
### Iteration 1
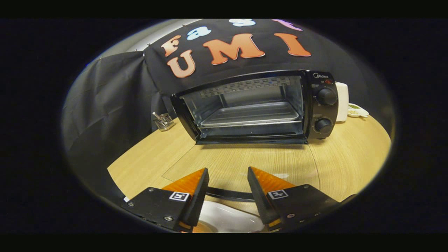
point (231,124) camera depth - 27.8 cm.

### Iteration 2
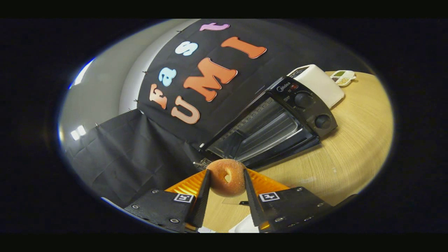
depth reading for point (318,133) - 19.9 cm.
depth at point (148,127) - 113.2 cm.
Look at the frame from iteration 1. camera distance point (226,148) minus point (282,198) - 23.6 cm.
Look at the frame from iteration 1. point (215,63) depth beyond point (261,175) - 55.5 cm.
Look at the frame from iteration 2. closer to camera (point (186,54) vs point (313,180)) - Point (313,180).
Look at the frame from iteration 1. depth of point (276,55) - 50.7 cm.
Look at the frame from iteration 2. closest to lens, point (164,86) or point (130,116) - Point (164,86).
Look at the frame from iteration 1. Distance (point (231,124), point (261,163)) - 12.4 cm.
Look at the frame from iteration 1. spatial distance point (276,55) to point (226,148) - 69.5 cm.
